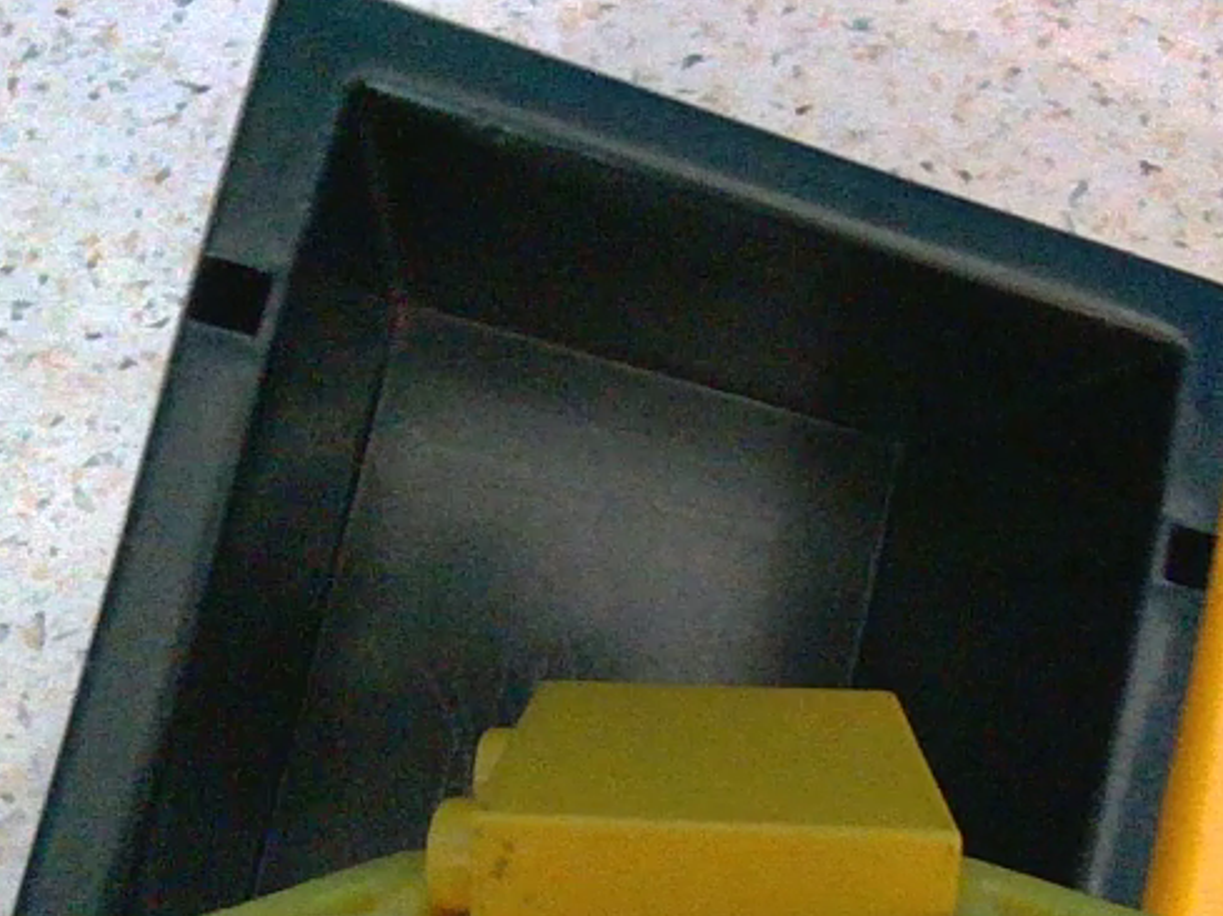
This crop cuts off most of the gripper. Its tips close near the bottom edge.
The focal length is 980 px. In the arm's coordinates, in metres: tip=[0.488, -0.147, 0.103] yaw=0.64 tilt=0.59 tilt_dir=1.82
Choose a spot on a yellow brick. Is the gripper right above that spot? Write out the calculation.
Yellow brick: pixel (716, 862)
Where the gripper would land: (680, 904)
Offset right in the picture ~ -0.001 m
Offset up in the picture ~ 0.008 m
Picture right, in the arm's axes = (cos(yaw), sin(yaw)) = (cos(0.64), sin(0.64)) = (0.802, 0.597)
Picture up, in the arm's axes = (-sin(yaw), cos(yaw)) = (-0.597, 0.802)
Move = offset right * picture right + offset up * picture up = -0.001 * (0.802, 0.597) + 0.008 * (-0.597, 0.802) = (-0.006, 0.006) m
New position = tip + move = (0.488, -0.147) + (-0.006, 0.006) = (0.482, -0.141) m
Length of the move = sqrt((-0.006)**2 + 0.006**2) = 0.008 m
Lined up (within 0.02 m)? 0.008 < 0.02, so yes
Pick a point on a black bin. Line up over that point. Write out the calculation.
Black bin: pixel (293, 449)
Where the gripper would land: (680, 904)
Offset right in the picture ~ -0.041 m
Offset up in the picture ~ 0.048 m
Picture right, in the arm's axes = (cos(yaw), sin(yaw)) = (cos(0.64), sin(0.64)) = (0.802, 0.597)
Picture up, in the arm's axes = (-sin(yaw), cos(yaw)) = (-0.597, 0.802)
Move = offset right * picture right + offset up * picture up = -0.041 * (0.802, 0.597) + 0.048 * (-0.597, 0.802) = (-0.062, 0.014) m
New position = tip + move = (0.488, -0.147) + (-0.062, 0.014) = (0.426, -0.133) m
Length of the move = sqrt((-0.062)**2 + 0.014**2) = 0.064 m
Lined up to begin with (within 0.02 m)? 0.064 >= 0.02, so no
